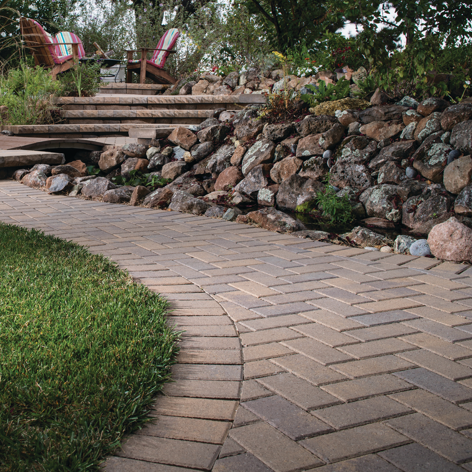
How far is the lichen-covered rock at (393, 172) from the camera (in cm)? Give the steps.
Edge pixels: (377, 176), (406, 176)
Real span ≈ 31.8 cm
Span in pixels = 406 − 377 = 29 px
Focal length ≈ 470 px
Depth = focal length × real span ÷ span in pixels = 470 × 31.8 ÷ 29 = 515.4 cm
